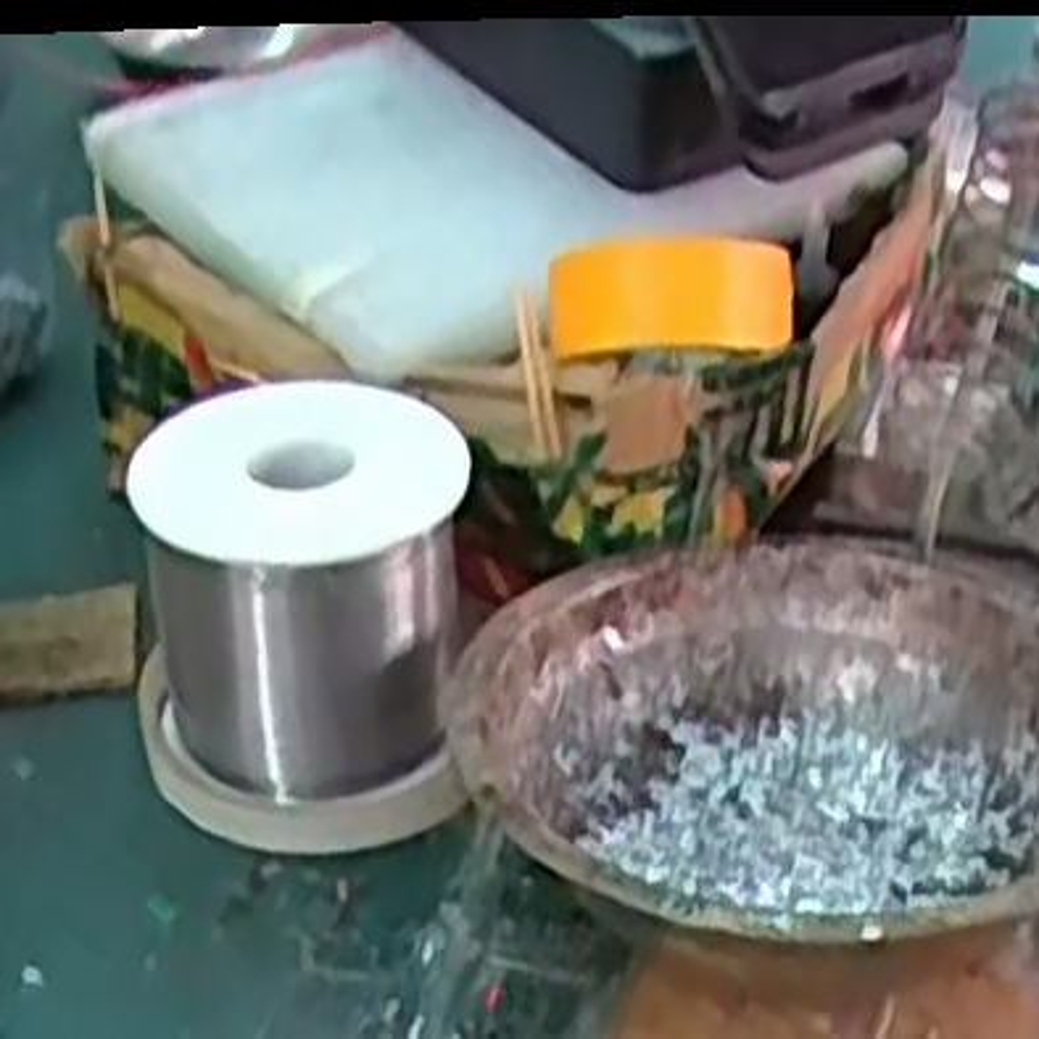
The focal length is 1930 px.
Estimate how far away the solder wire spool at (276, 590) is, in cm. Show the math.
Edge pixels: (297, 380), (297, 854)
Actual span ≈ 9.5 cm
Span in the image = 854 - 380 = 474 px
Distance = focal length × actual span / span in the image = 1930 × 9.5 / 474 = 38.7 cm
